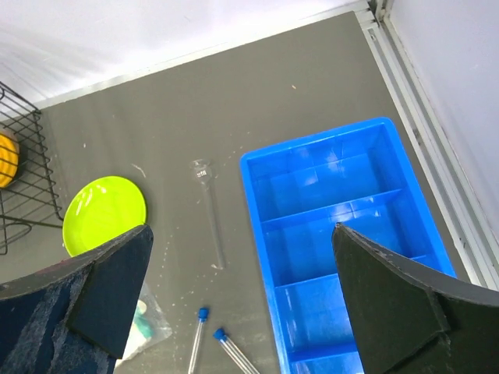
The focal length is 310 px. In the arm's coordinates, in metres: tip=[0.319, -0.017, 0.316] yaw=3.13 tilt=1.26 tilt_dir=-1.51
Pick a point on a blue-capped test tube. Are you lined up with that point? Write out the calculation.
Blue-capped test tube: at (203, 313)
Spot straight below the gripper: (289, 282)
Error right in the image ≈ -0.123 m
Error up in the image ≈ -0.040 m
Image right, in the arm's axes = (cos(yaw), sin(yaw)) = (cos(3.13), sin(3.13)) = (-1.000, 0.012)
Image up, in the arm's axes = (-sin(yaw), cos(yaw)) = (-0.012, -1.000)
Move = error right × image right + error up × image up = -0.123 × (-1.000, 0.012) + (-0.040) × (-0.012, -1.000) = (0.123, 0.039) m
Goal = tip + move = (0.319, -0.017) + (0.123, 0.039) = (0.442, 0.022) m
Distance to move = √(0.123² + 0.039²) = 0.129 m
Lined up (within 0.02 m)? 0.129 ≥ 0.02, so no
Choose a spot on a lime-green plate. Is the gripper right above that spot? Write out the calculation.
Lime-green plate: at (107, 206)
Spot straight below the gripper: (289, 282)
Error right in the image ≈ -0.299 m
Error up in the image ≈ 0.126 m
Image right, in the arm's axes = (cos(yaw), sin(yaw)) = (cos(3.13), sin(3.13)) = (-1.000, 0.012)
Image up, in the arm's axes = (-sin(yaw), cos(yaw)) = (-0.012, -1.000)
Move = error right × image right + error up × image up = -0.299 × (-1.000, 0.012) + 0.126 × (-0.012, -1.000) = (0.297, -0.130) m
Goal = tip + move = (0.319, -0.017) + (0.297, -0.130) = (0.616, -0.147) m
Distance to move = √(0.297² + (-0.130)²) = 0.324 m
Lined up (within 0.02 m)? 0.324 ≥ 0.02, so no
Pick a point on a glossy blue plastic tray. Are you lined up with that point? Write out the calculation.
Glossy blue plastic tray: at (347, 174)
Spot straight below the gripper: (289, 282)
Error right in the image ≈ 0.091 m
Error up in the image ≈ 0.152 m
Image right, in the arm's axes = (cos(yaw), sin(yaw)) = (cos(3.13), sin(3.13)) = (-1.000, 0.012)
Image up, in the arm's axes = (-sin(yaw), cos(yaw)) = (-0.012, -1.000)
Move = error right × image right + error up × image up = 0.091 × (-1.000, 0.012) + 0.152 × (-0.012, -1.000) = (-0.093, -0.151) m
Goal = tip + move = (0.319, -0.017) + (-0.093, -0.151) = (0.226, -0.168) m
Distance to move = √((-0.093)² + (-0.151)²) = 0.177 m
Lined up (within 0.02 m)? 0.177 ≥ 0.02, so no
